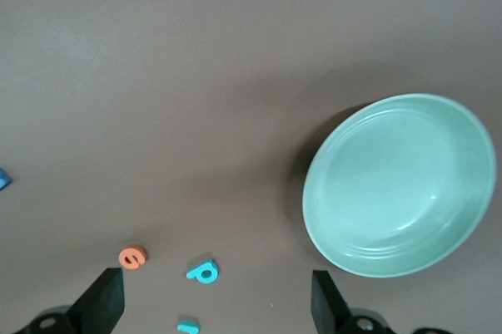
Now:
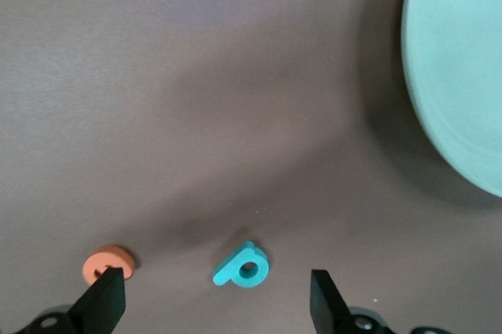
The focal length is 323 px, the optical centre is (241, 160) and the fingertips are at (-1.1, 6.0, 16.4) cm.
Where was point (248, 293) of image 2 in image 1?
[203, 286]
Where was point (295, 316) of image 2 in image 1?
[226, 304]
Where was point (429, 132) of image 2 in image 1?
[307, 227]
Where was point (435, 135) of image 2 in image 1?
[307, 226]
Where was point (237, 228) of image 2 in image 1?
[205, 250]
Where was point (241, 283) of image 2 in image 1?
[200, 280]
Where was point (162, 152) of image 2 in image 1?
[176, 204]
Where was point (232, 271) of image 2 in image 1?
[197, 272]
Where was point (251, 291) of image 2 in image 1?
[205, 285]
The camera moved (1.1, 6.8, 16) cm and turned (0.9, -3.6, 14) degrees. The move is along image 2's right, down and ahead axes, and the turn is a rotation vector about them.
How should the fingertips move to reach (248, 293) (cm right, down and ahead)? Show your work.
Match in image 1: (203, 286)
Lens distortion: small
With the camera's turn undone = (203, 286) rotated by (-0.9, 3.6, -14) degrees = (255, 295)
Shift in x = 255 − 248 = 7 px, too small to triangulate
Depth ≈ 20.5 cm
Right of the camera = (x − centre x) × depth / focal length = (248 − 241) × 20.5 / 323 = 0.4 cm
Down from the camera = (y − centre y) × depth / focal length = (293 − 160) × 20.5 / 323 = 8.4 cm
Offset = (right, down, depth) − fingertips = (0.4, 8.4, 20.5) − (-1.1, 6.0, 16.4) = (1.5, 2.4, 4.1) cm
Is that point where the fingertips would close? no
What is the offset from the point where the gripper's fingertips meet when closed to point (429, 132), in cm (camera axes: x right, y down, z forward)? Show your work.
Match in image 1: (307, 227)
Lens distortion: small
With the camera's turn undone = (307, 227) rotated by (-0.9, 3.6, -14) degrees = (344, 213)
Shift in x = 344 − 429 = -85 px
Pixels from centre = 344 − 241 = 103 px
Depth = (focal length × move right − pixels from centre × move ahead) / shift = (323 × 1.1 − 103 × 16) / (-85) = (355.3 − 1648) / (-85) = -1292.7 / (-85) = 15.2 cm
Right of the camera = (x − centre x) × depth / focal length = (429 − 241) × 15.2 / 323 = 8.8 cm
Down from the camera = (y − centre y) × depth / focal length = (132 − 160) × 15.2 / 323 = -1.3 cm
Offset = (right, down, depth) − fingertips = (8.8, -1.3, 15.2) − (-1.1, 6.0, 16.4) = (9.9, -7.3, -1.2) cm
Is that point where the fingertips would close? no
